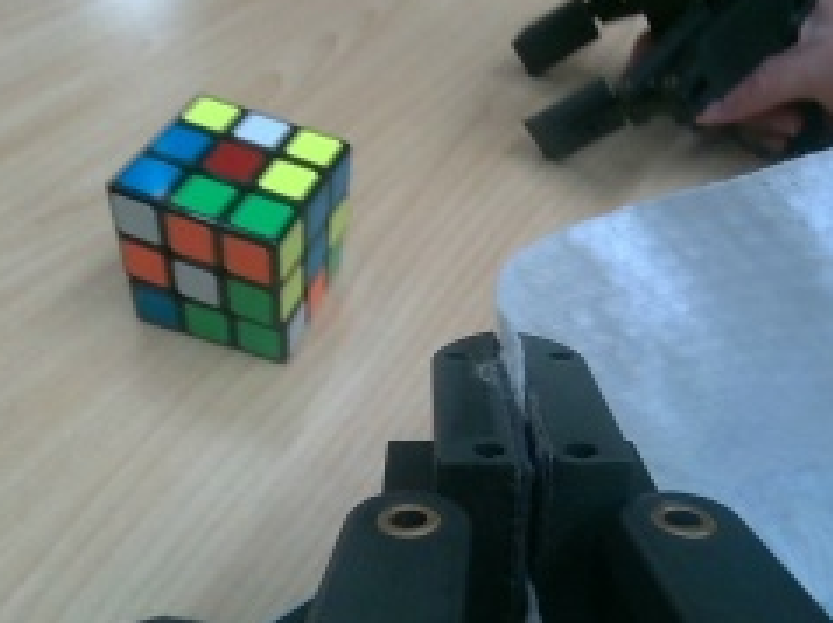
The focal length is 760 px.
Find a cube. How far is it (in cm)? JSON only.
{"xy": [232, 190], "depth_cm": 22.8}
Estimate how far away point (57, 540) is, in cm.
21.3
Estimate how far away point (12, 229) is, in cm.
28.3
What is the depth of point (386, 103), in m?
0.366
